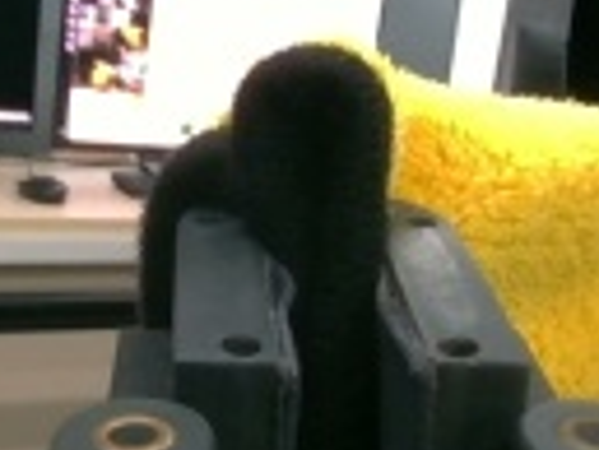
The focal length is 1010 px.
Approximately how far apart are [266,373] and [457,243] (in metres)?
0.031

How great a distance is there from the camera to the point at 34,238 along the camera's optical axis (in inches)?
54.18

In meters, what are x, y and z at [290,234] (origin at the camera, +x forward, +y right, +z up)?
(0.093, -0.001, -0.001)

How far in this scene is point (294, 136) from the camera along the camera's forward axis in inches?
3.64

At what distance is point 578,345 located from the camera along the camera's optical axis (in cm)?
16.2

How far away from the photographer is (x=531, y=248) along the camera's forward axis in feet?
0.509

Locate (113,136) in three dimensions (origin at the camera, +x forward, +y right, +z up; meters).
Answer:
(1.828, -0.343, 0.162)

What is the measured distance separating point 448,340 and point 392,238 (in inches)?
0.83

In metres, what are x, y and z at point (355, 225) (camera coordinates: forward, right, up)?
(0.093, 0.005, 0.000)

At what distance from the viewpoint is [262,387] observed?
0.254ft

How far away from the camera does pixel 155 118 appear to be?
1.847 meters

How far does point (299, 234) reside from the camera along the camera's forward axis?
0.303ft

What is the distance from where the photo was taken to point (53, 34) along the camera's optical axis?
5.814 feet

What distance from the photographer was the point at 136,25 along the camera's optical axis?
178.9cm

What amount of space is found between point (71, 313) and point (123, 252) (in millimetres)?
335
